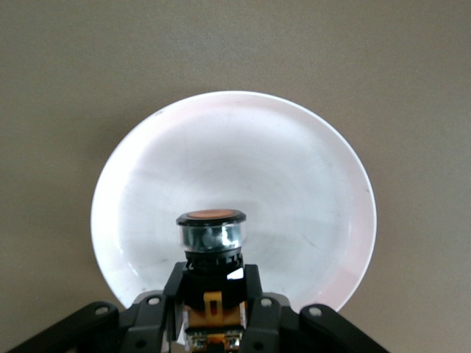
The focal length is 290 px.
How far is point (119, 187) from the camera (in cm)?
18.4
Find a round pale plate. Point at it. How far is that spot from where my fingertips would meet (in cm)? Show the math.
Where the fingertips would meet: pixel (218, 281), depth ≈ 16.4 cm
Round pale plate: pixel (251, 152), depth ≈ 18.6 cm
Forward = object depth - fingertip depth = 18.6 - 16.4 = 2.2 cm
Right of the fingertips ≈ 2.0 cm
Down from the fingertips ≈ -7.6 cm
Distance = sqrt(forward^2 + right^2 + down^2) = sqrt(2.2^2 + 2.0^2 + (-7.6)^2) = 8.2 cm
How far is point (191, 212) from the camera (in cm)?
15.2
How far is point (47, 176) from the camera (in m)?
0.194
